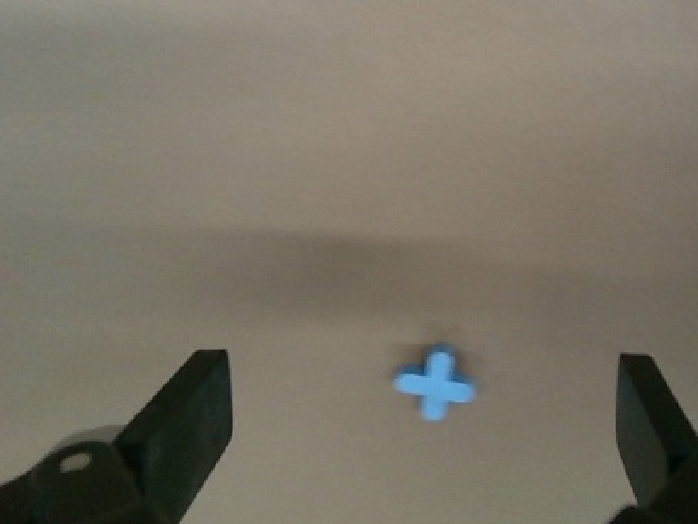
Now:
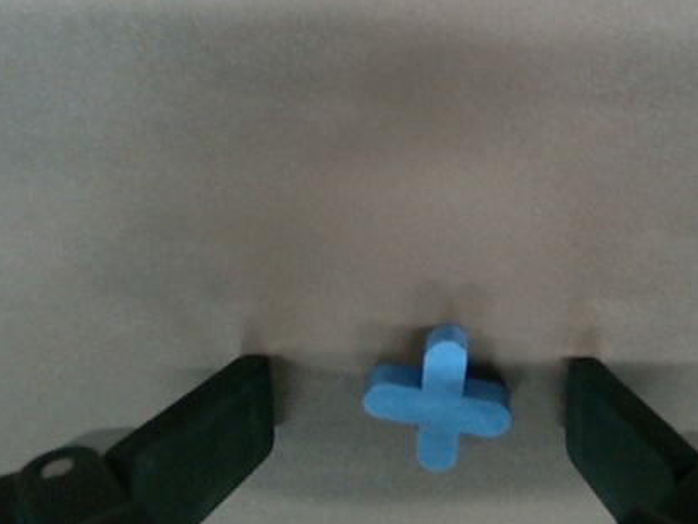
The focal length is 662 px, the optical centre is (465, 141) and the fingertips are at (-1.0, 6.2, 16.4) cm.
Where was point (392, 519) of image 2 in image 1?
[403, 447]
